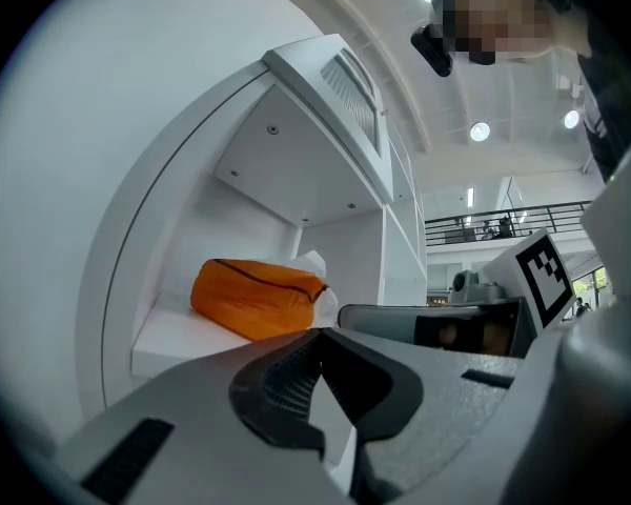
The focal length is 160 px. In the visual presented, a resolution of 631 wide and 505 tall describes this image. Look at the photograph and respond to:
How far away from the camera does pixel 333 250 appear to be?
0.33 metres

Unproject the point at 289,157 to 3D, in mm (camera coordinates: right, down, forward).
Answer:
(-37, -138, 208)

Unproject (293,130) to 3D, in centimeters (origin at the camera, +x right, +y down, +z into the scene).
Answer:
(-2.7, -15.0, 16.6)

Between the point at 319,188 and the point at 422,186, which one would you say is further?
the point at 422,186

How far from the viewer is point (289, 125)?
0.16 meters

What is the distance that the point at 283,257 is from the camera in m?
0.41

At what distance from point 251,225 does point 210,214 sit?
3.70 inches

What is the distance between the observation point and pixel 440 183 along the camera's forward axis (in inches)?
141.34

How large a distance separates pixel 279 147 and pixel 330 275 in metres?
0.24

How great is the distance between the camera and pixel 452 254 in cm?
297.6

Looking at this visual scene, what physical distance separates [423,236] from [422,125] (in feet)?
13.14

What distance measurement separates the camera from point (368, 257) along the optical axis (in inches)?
10.65

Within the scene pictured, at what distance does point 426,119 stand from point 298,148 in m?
4.59

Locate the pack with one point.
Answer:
(258, 296)

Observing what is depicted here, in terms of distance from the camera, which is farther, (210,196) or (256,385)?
(210,196)

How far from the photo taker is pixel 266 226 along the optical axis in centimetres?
37.7

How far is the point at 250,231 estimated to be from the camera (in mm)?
347

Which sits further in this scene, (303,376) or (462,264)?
(462,264)
